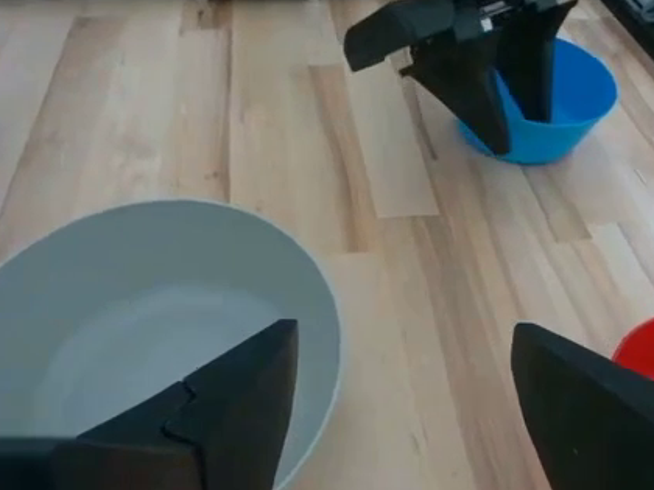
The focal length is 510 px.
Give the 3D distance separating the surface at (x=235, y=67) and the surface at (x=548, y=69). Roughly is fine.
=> 242 millimeters
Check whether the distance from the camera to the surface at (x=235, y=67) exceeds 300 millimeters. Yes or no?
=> yes
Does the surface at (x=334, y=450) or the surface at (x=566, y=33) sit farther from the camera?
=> the surface at (x=566, y=33)
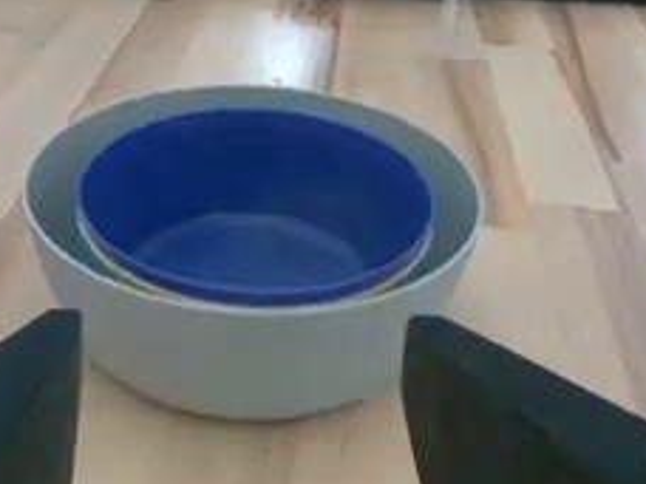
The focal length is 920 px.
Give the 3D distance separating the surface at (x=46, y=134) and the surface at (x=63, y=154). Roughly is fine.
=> 137 millimeters
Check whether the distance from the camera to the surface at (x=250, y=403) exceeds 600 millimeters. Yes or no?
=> no
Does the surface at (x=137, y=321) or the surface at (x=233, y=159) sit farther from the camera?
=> the surface at (x=233, y=159)
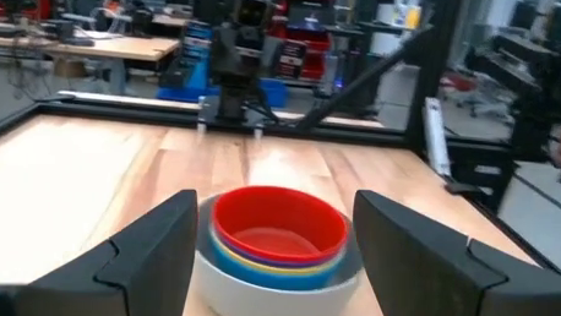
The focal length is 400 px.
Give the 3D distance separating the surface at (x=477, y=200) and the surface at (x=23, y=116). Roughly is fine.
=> 742 millimeters
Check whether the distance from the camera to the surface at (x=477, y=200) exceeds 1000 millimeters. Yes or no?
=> no
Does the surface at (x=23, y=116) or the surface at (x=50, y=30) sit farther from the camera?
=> the surface at (x=50, y=30)
